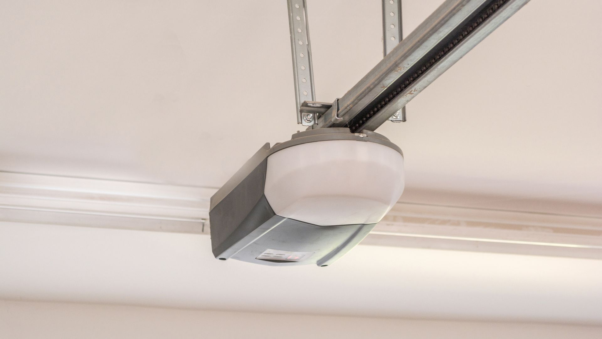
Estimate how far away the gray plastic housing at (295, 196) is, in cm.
231.1
